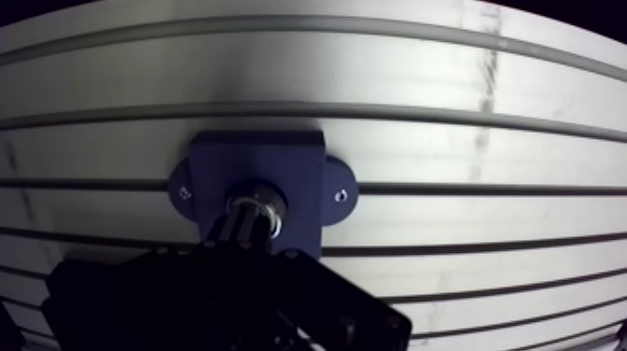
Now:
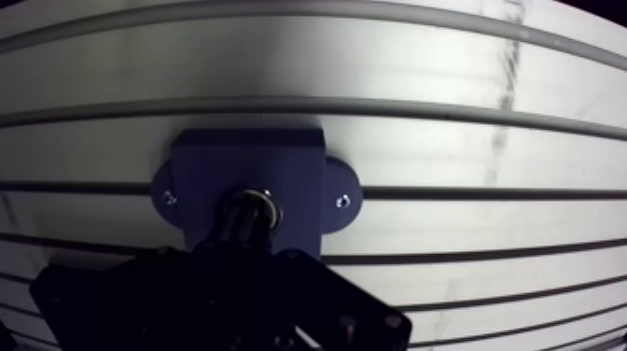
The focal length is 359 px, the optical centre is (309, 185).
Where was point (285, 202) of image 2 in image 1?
[290, 197]
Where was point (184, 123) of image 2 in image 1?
[199, 125]
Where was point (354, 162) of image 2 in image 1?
[350, 161]
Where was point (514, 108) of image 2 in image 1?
[494, 111]
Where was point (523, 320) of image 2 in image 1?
[515, 313]
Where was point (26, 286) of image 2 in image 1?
[41, 281]
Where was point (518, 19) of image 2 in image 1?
[495, 30]
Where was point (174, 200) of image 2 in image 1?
[189, 195]
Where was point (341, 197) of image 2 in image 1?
[340, 192]
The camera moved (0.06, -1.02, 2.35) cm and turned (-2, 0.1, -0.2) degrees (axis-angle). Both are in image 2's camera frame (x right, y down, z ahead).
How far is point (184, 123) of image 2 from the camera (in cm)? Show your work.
In image 1: (199, 125)
Lens distortion: too large to triangulate
Depth by eye ≈ 18.1 cm
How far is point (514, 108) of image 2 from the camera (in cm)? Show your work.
In image 1: (494, 111)
Lens distortion: too large to triangulate
Depth by eye ≈ 17.7 cm
